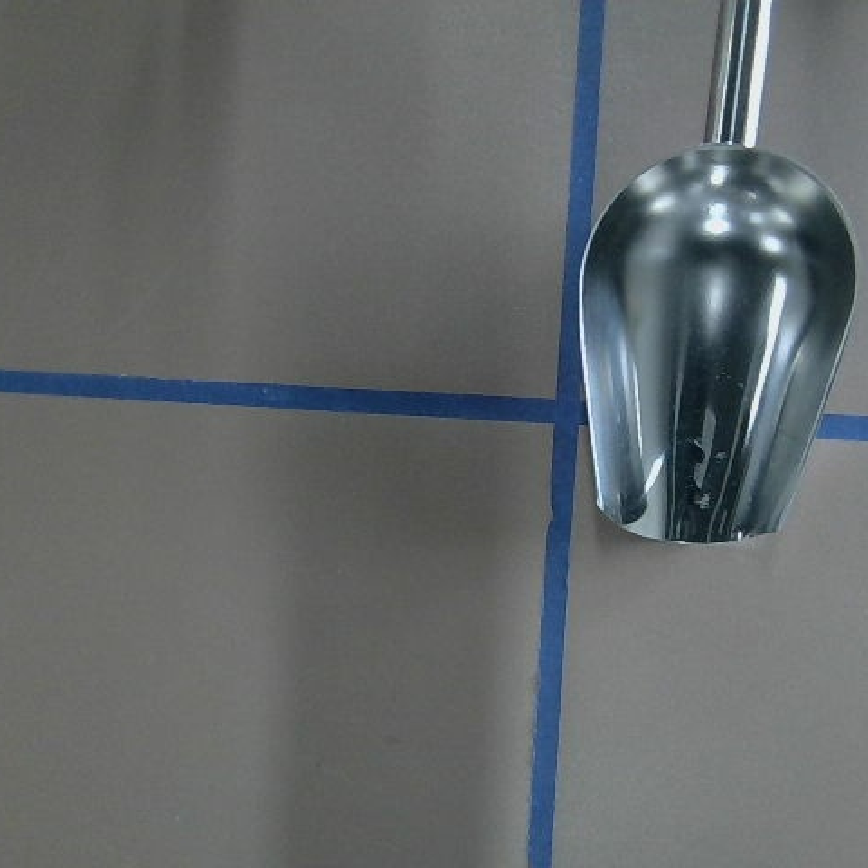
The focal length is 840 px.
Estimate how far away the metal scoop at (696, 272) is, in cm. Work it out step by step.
Physical size: about 9.5 cm
Endpoints: (581, 272), (856, 272)
Apparent size = 856 - 581 = 275 px
Distance from the camera = focal length * physical size / apparent size = 840 * 9.5 / 275 = 29.0 cm
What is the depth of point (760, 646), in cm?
33.1
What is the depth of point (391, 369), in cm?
34.6
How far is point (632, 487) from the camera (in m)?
0.317
